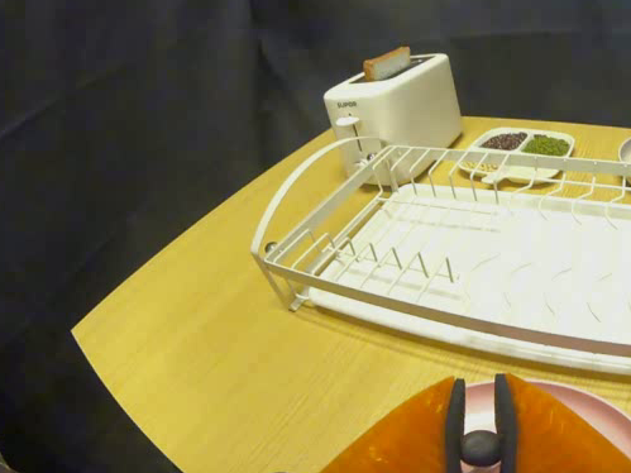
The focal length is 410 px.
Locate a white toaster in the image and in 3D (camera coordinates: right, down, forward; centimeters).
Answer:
(397,105), at (9.8, -19.5, 50.9)

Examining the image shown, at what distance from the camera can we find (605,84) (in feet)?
1.735

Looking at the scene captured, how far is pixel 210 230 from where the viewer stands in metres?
0.681

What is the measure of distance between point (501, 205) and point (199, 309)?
0.391 m

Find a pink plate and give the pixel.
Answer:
[618, 434]

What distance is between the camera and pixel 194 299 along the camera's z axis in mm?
515

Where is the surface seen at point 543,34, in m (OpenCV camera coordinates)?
(0.359, -0.409, 0.556)

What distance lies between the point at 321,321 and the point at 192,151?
71.4cm

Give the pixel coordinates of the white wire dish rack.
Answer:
(496,253)

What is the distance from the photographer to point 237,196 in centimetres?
78.0

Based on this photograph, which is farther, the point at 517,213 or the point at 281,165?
the point at 281,165

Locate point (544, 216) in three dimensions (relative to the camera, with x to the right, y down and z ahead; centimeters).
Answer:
(24.7, -2.4, 40.1)

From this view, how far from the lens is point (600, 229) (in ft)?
1.162

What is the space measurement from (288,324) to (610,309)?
30.2cm

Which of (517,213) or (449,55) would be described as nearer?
(517,213)

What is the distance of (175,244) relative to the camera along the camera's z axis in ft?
2.240

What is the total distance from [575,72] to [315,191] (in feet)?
1.648

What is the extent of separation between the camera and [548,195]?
1.323ft

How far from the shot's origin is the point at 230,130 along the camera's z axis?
1000mm

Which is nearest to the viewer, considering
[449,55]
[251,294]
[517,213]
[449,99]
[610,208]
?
[610,208]
